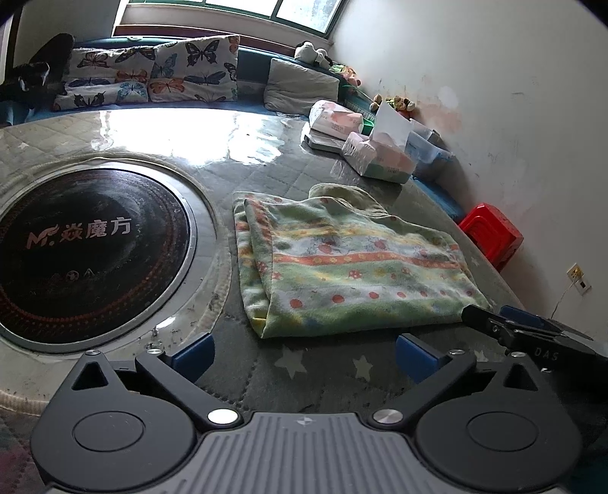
Input: Which is at less depth: the spot at (440, 199) or the round black induction hob at (87, 247)?
Output: round black induction hob at (87, 247)
Input: I'd like the distance from the camera to the quilted table cover at (312, 372). (in centimeters)
Output: 19.3
Input: How far is the spot at (420, 117) to the spot at (114, 463) in centimeters?
Output: 221.6
Input: I want to know how far the spot at (453, 162) is from the camera. (in centimeters)
Output: 160.6
Input: Which object lies further away from the lens, the spot at (199, 178) or the spot at (420, 117)?
Output: spot at (420, 117)
Input: The spot at (440, 89) vs the spot at (114, 463): is the first one farther from the camera? Reply YES or NO.
Output: YES.
Input: Find out if the spot at (394, 171) is farther than 70 cm from the camera
Reply YES or NO.
Output: NO.
Input: Could you tell me how far apart the round black induction hob at (87, 247) and the quilted table cover at (312, 372) really are in centimeters?
Output: 21.2
